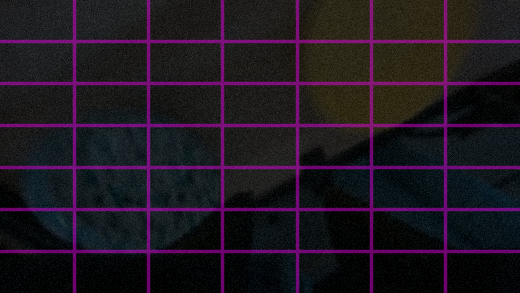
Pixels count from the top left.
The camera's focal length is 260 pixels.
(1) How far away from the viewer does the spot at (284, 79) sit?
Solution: 22.4 cm
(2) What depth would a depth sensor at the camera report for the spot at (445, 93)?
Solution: 26.9 cm
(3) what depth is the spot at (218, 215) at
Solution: 7.9 cm
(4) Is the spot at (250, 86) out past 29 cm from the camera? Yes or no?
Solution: no
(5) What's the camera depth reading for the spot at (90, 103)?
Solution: 19.7 cm
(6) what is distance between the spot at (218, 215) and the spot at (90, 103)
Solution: 17.4 cm
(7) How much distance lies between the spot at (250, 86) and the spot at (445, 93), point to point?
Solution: 20.5 cm
